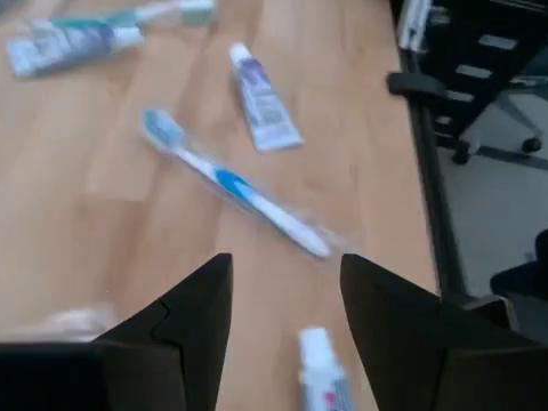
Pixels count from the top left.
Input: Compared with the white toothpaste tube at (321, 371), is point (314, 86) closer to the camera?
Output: No
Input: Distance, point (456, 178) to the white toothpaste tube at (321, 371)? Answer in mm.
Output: 1508mm
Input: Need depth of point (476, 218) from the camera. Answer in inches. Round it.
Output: 56in
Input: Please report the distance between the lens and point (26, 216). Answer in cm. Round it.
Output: 22cm
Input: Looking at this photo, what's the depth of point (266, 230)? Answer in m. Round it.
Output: 0.25m
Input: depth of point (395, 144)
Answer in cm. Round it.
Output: 31cm
